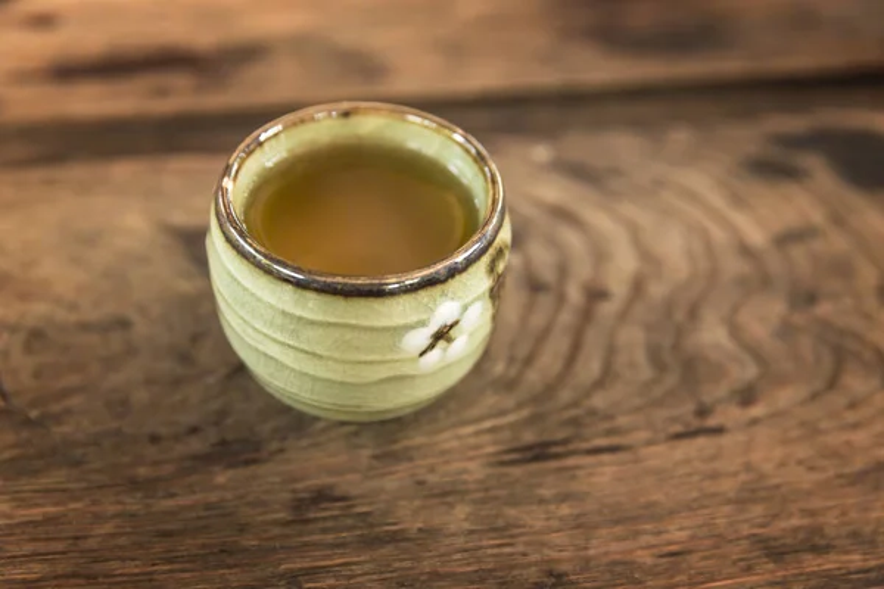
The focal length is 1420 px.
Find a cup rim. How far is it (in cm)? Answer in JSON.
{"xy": [369, 281], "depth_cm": 30.9}
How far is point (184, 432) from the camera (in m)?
0.353
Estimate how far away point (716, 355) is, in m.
0.383
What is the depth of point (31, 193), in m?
0.413
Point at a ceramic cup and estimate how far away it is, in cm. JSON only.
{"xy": [357, 312], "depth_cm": 31.2}
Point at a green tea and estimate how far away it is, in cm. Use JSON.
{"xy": [360, 209], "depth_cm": 37.2}
